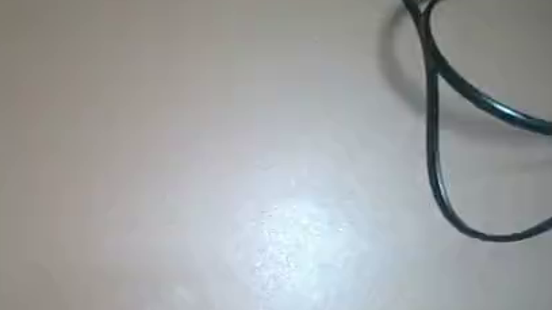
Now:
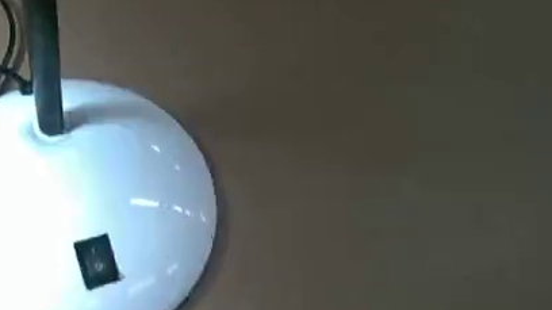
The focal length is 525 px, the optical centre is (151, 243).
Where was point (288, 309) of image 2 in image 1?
out of view
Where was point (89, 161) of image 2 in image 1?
out of view
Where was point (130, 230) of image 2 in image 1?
out of view
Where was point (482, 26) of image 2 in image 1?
out of view
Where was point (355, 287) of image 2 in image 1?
out of view
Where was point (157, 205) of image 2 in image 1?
out of view
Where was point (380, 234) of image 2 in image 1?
out of view
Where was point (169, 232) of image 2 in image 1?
out of view
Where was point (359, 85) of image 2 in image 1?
out of view
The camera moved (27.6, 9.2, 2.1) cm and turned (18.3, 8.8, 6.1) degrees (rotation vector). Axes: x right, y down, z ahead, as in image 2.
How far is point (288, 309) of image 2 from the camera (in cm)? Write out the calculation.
In image 1: out of view, so can't triangulate
Depth by eye ~ 25.6 cm
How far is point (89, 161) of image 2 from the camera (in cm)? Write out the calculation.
In image 1: out of view, so can't triangulate
Depth by eye ~ 25.4 cm
